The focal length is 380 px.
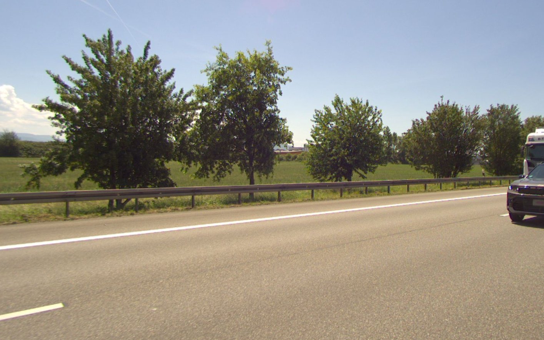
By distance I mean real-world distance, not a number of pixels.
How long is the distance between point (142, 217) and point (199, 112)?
1039 cm

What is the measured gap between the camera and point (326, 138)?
2782 cm

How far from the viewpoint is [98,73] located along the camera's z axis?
50.2 feet

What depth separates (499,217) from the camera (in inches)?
417

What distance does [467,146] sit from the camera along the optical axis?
109 feet

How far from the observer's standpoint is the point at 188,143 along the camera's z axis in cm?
1782

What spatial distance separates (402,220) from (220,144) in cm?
1123

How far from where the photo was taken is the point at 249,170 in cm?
1938

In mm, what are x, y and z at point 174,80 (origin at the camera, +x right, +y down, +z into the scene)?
(-4581, -4020, 18092)

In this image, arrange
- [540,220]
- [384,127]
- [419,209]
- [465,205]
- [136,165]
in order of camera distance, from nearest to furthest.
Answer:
[540,220] → [419,209] → [465,205] → [136,165] → [384,127]

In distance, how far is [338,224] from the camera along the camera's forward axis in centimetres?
949

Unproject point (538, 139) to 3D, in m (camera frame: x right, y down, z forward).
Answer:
(16.11, -1.77, 22.21)

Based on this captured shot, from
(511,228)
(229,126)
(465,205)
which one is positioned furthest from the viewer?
(229,126)

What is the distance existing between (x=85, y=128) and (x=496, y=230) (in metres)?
13.8

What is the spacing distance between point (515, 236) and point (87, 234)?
8941 millimetres

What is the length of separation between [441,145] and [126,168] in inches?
1040

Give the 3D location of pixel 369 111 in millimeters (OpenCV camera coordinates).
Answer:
(7082, -4071, 27088)

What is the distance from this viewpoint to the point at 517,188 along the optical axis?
391 inches

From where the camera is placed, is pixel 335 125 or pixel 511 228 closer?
pixel 511 228

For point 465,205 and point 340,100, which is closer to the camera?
point 465,205

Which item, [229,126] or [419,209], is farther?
[229,126]

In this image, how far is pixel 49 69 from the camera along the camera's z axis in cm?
1383

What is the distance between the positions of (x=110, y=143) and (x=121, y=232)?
290 inches
